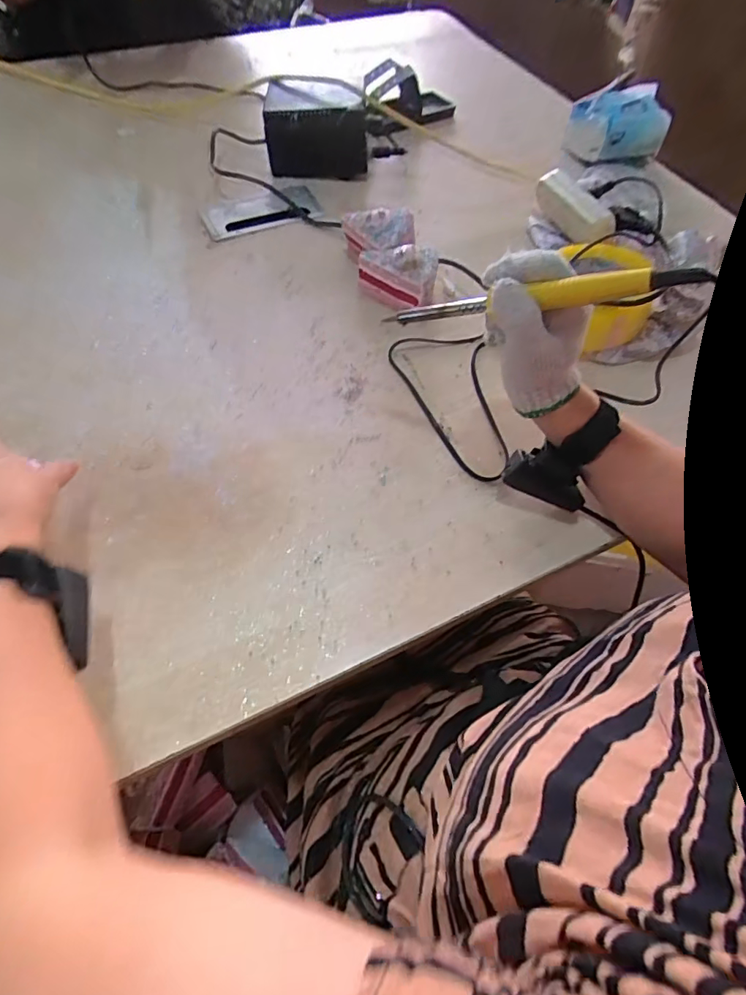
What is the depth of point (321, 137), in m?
0.693
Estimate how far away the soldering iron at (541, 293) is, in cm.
37.4
